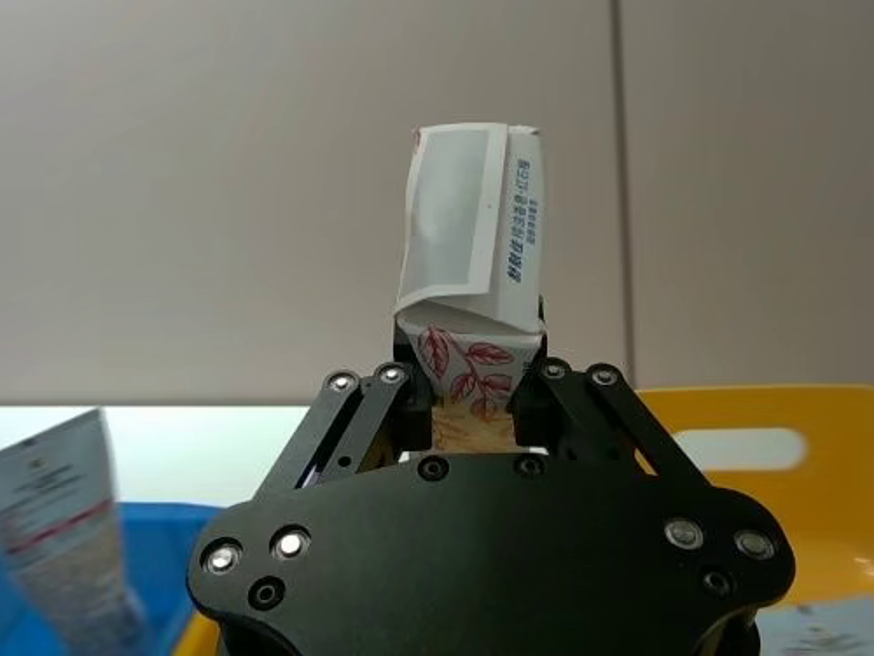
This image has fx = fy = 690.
Prompt: What's the white carton seen at (465,314)'s width?
Response: Around 3.1cm

Prompt: Let me check the distance from the tube seen at (39,497) to the white carton seen at (465,314).
Response: Around 29.1cm

Prompt: Which of these is closer to the viewer: the white carton seen at (465,314) or the tube?
Response: The white carton

